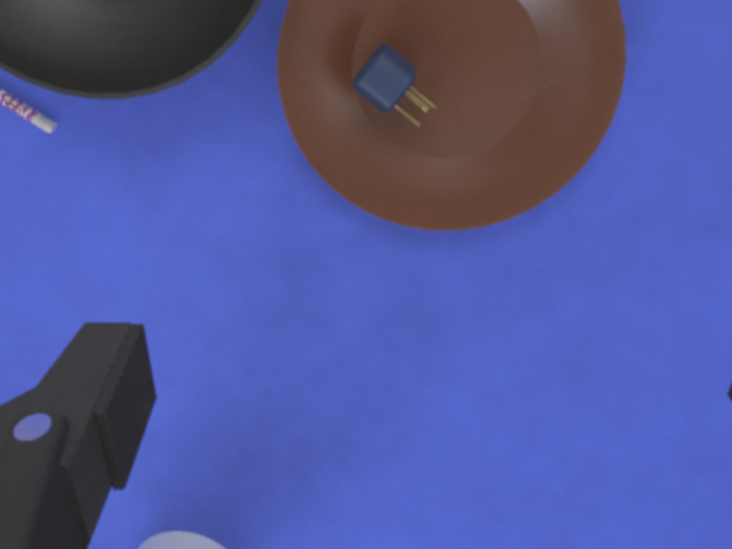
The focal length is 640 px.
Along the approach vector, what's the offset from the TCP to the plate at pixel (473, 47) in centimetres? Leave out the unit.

25.6

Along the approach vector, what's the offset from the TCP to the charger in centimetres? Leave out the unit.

22.6

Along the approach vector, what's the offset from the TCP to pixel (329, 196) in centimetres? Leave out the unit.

26.0

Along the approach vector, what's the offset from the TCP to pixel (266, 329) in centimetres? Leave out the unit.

25.6

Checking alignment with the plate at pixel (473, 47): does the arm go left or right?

right

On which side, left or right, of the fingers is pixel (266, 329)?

left

